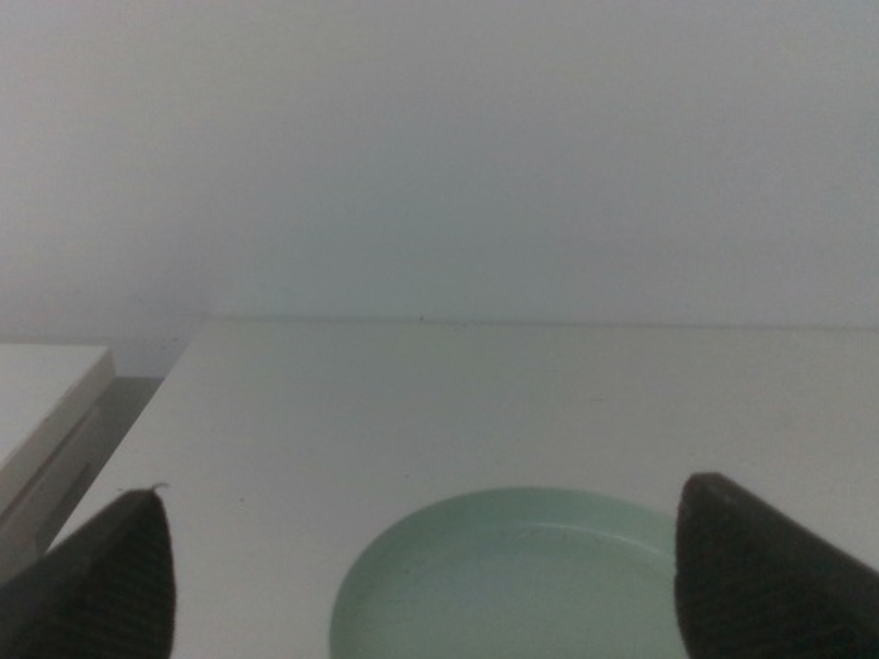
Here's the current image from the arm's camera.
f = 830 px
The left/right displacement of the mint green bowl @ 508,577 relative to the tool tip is 0.048m to the right.
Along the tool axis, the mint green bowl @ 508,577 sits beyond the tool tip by 0.216m.
